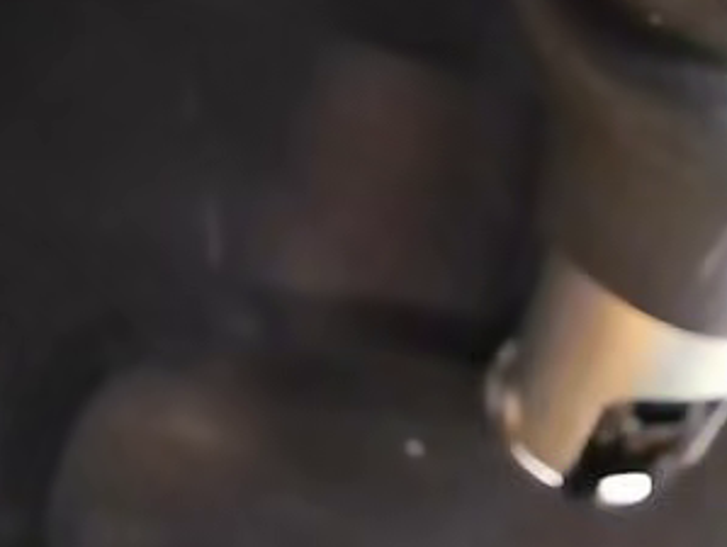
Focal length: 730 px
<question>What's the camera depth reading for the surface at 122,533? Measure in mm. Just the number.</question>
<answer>114</answer>
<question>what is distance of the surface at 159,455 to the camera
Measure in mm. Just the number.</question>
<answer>114</answer>
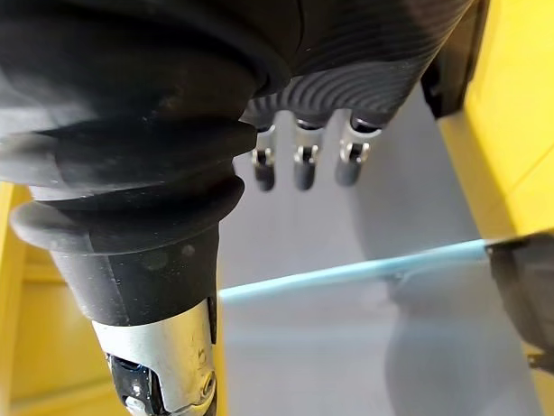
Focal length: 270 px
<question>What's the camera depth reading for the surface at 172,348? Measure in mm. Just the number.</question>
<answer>79</answer>
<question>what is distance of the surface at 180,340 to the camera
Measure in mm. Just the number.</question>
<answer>79</answer>
